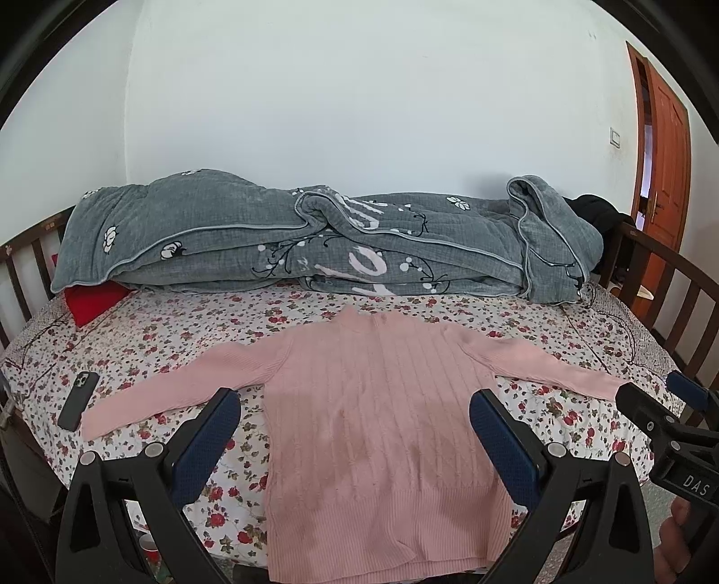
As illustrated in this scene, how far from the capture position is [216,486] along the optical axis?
26.9 cm

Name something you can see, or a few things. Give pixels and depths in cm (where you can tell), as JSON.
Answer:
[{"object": "red cloth", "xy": [90, 303]}, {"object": "rolled grey quilt", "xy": [315, 238], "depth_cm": 69.3}, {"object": "dark phone", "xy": [79, 400]}, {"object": "pink ribbed sweater", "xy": [382, 431], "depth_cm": 36.6}, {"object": "floral bed sheet", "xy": [189, 333], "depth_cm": 53.8}]

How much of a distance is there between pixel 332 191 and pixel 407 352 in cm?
49.2

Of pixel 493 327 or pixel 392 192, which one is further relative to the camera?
pixel 392 192

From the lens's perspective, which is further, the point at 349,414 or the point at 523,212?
the point at 523,212

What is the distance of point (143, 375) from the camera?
406 mm

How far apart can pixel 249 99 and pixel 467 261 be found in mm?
917

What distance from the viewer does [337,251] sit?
0.686 metres

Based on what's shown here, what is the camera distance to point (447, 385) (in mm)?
434

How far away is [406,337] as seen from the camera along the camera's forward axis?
55.8 centimetres

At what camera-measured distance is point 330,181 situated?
894mm

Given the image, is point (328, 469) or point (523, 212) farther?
point (523, 212)

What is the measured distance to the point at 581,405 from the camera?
1.178 feet

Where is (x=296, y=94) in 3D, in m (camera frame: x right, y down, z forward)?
(-0.200, -0.750, 0.723)

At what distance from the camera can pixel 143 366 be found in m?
0.426

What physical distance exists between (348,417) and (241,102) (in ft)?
3.407

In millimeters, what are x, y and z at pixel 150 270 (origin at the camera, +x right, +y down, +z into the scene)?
(-545, -111, 585)

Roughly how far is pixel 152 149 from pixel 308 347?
1048mm
